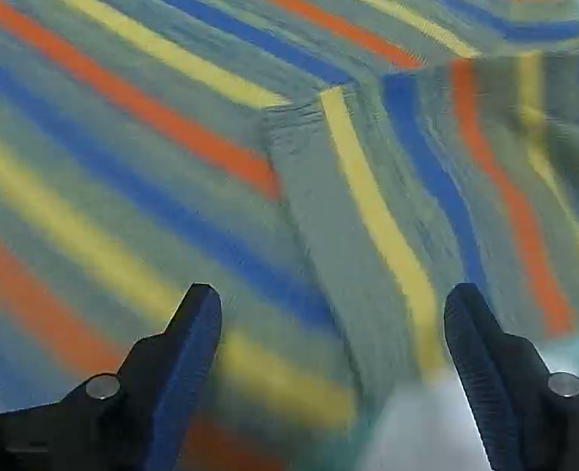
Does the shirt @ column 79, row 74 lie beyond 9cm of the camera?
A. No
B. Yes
B.
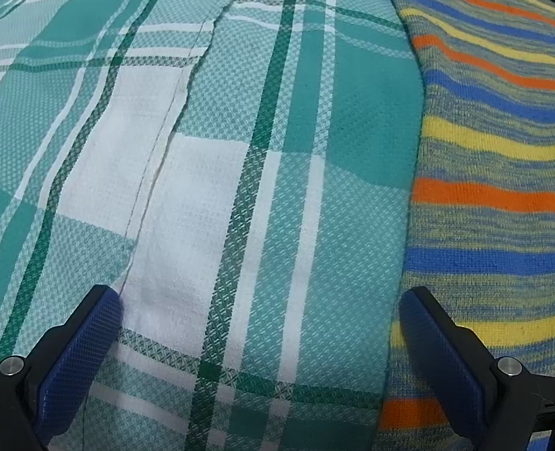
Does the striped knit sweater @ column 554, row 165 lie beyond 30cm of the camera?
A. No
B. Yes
A.
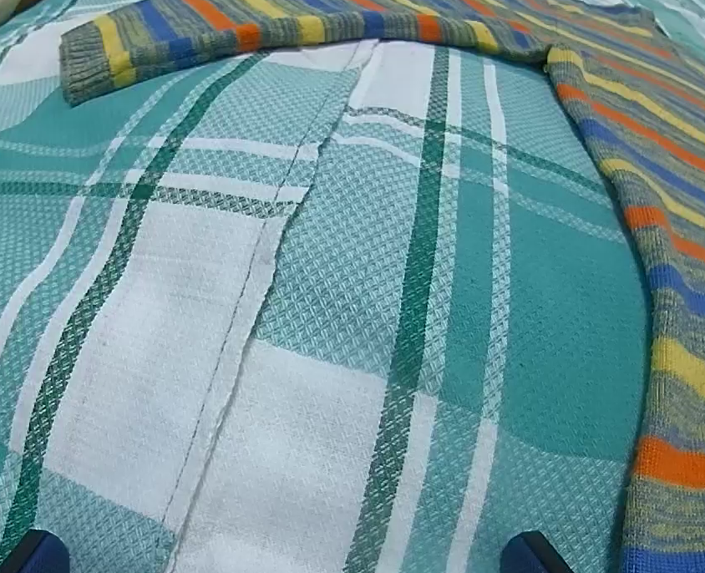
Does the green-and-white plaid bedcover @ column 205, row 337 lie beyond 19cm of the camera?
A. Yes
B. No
B.
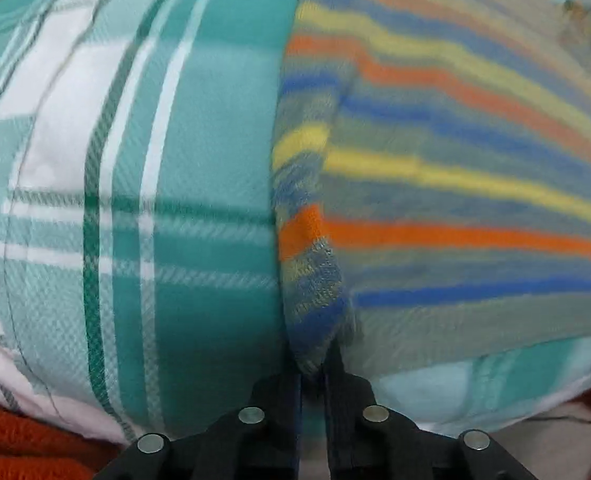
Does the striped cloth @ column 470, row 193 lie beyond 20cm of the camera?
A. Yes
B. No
B.
